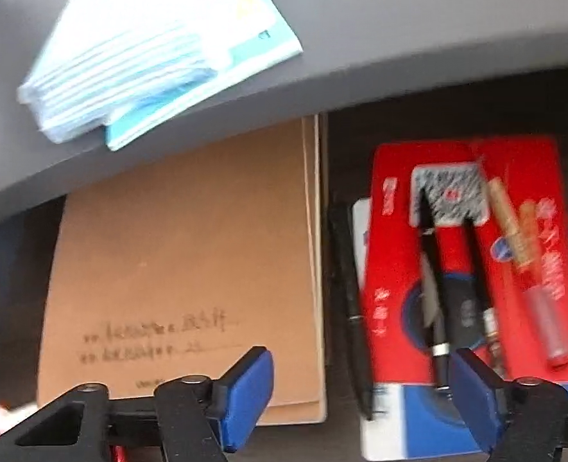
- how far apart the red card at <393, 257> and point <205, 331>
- 11.7 cm.
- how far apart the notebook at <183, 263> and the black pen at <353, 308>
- 10.4 cm.
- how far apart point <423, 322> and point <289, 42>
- 16.5 cm.
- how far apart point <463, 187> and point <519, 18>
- 14.5 cm.
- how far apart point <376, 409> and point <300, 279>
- 8.1 cm.
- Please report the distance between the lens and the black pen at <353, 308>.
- 26.6 cm.
